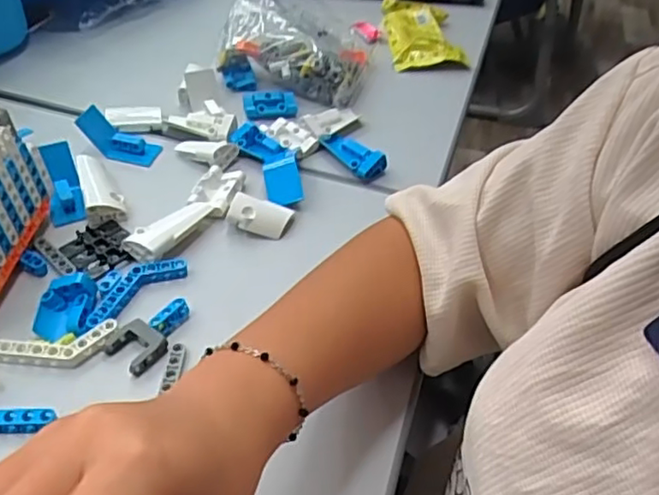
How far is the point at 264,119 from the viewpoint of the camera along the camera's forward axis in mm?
607

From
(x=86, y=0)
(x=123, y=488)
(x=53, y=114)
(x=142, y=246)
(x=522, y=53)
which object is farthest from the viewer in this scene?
(x=522, y=53)

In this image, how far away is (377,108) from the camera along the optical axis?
2.120 feet

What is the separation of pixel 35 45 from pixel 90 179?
0.283 metres

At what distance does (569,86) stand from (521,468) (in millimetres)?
1963

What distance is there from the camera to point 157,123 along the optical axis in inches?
23.11

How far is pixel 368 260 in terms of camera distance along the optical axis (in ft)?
1.190

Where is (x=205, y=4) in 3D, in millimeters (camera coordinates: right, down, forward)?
(-163, -320, 828)

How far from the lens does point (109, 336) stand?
1.351ft

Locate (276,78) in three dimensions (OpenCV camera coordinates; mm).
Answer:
(-53, -172, 640)

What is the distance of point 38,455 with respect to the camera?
0.625 ft

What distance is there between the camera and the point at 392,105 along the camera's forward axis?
0.664 m

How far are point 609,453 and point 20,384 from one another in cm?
33.4

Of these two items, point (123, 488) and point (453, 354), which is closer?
point (123, 488)

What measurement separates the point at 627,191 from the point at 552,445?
0.107 metres

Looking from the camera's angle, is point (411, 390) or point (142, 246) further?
point (142, 246)

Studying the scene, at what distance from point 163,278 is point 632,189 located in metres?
0.319

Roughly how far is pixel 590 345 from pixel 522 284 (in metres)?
0.101

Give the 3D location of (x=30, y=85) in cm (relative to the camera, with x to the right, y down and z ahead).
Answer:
(-33.2, -18.0, 69.9)

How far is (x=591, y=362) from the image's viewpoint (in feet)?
0.801

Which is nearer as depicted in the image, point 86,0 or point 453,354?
point 453,354

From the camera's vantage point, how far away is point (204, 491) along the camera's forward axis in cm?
20.7

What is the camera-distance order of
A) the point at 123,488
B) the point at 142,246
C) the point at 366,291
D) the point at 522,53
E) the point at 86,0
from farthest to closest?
the point at 522,53 → the point at 86,0 → the point at 142,246 → the point at 366,291 → the point at 123,488
